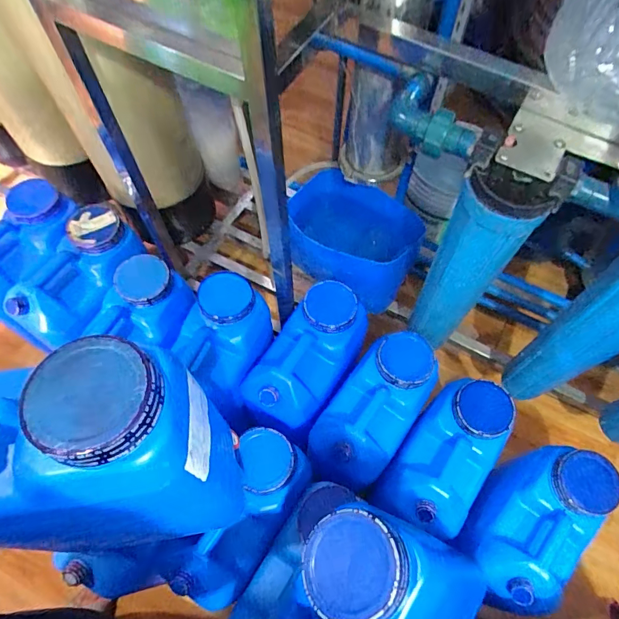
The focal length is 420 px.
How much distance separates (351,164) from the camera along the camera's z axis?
90.6cm

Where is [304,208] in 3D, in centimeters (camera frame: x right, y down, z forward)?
(-1.0, -26.7, 123.2)

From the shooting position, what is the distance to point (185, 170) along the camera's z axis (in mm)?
1176

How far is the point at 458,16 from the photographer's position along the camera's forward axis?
1659 millimetres

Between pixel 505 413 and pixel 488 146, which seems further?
pixel 505 413

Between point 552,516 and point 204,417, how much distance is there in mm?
701

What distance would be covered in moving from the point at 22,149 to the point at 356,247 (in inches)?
39.26

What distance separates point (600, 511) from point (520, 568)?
0.189 meters

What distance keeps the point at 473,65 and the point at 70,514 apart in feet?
2.406

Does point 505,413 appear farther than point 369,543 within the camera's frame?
Yes

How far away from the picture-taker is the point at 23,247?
3.679 feet

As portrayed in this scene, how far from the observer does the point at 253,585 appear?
0.702 metres

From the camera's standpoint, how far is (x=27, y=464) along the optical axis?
0.387 metres

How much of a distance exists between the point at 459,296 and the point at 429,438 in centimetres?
30.4

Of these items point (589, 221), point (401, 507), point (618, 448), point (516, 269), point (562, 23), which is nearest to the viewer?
point (562, 23)

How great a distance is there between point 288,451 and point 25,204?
0.918 meters

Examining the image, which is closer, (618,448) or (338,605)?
(338,605)

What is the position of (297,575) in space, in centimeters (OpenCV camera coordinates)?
(-2.0, 45.3, 65.9)

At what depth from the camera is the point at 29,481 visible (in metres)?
0.391

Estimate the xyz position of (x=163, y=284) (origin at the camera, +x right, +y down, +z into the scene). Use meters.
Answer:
(-0.325, -0.045, 0.993)

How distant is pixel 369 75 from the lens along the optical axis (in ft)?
2.544

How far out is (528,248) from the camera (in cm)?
150.0

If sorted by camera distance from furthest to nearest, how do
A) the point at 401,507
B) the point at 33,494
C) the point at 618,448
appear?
the point at 618,448 → the point at 401,507 → the point at 33,494
